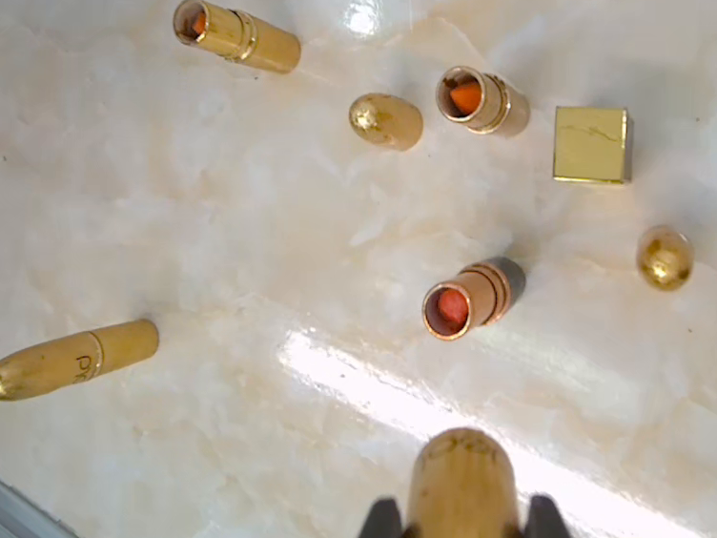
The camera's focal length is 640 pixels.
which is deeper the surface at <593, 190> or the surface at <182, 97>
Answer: The surface at <182, 97>
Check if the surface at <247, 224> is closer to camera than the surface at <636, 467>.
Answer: Nope
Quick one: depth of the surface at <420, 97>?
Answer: 257 mm
